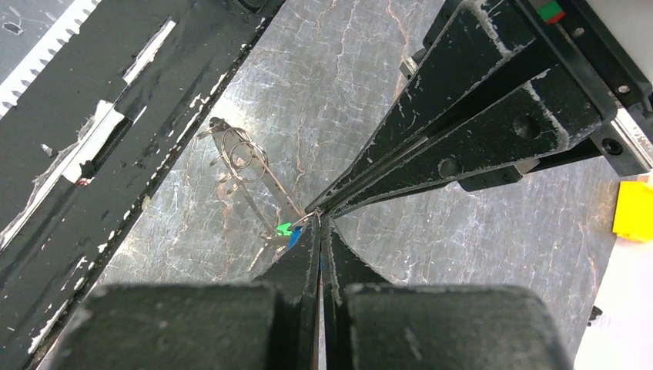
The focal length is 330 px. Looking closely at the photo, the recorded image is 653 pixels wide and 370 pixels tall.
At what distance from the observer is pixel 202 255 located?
32.0 cm

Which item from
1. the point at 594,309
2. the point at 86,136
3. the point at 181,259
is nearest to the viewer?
the point at 86,136

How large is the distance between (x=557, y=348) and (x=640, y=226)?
0.784 metres

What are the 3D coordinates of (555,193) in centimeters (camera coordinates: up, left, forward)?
(-1.1, -37.6, 53.8)

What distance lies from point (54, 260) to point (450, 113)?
1.056 feet

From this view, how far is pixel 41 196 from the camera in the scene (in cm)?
26.7

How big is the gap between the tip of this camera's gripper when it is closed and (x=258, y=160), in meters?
0.209

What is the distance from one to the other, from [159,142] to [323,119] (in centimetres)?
16.8

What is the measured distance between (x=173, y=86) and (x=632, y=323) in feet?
2.547

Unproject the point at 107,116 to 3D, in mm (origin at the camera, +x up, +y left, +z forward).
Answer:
(60, 188, 286)

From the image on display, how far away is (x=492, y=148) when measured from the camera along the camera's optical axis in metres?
0.109

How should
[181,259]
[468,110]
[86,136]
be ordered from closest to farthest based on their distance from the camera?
[468,110]
[86,136]
[181,259]

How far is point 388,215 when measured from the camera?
0.406 metres

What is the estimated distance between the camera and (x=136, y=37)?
0.291 metres

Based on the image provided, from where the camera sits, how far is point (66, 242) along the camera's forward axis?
27.6 centimetres

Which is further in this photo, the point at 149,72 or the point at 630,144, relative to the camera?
the point at 149,72

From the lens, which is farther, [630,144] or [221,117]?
[221,117]

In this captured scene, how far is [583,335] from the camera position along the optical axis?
0.576 metres

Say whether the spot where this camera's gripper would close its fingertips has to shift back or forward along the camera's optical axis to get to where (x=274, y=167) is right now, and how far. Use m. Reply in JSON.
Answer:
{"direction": "forward", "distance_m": 0.198}

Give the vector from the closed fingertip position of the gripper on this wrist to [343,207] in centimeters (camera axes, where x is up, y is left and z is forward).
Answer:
(0.6, -1.0, 1.1)

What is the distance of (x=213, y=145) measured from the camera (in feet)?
1.061

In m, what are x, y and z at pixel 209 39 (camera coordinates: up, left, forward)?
(0.141, 0.111, 0.318)

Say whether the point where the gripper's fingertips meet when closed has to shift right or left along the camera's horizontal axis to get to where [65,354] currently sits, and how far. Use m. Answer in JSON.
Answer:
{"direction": "left", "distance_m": 0.022}

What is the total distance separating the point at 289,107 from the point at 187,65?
0.344 ft

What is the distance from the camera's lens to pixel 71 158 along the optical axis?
27.4 cm

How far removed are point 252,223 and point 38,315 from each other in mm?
186

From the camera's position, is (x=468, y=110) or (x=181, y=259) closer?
(x=468, y=110)
